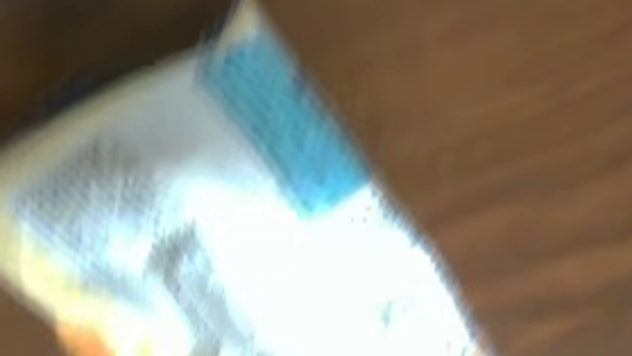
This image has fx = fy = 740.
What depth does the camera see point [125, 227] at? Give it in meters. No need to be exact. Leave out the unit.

0.21

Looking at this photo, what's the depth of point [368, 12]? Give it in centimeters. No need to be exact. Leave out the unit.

29

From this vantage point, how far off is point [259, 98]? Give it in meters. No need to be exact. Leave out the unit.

0.23

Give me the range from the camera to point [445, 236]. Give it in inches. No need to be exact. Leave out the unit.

11

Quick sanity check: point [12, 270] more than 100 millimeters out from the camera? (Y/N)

Y

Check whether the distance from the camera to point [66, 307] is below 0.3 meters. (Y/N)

Y

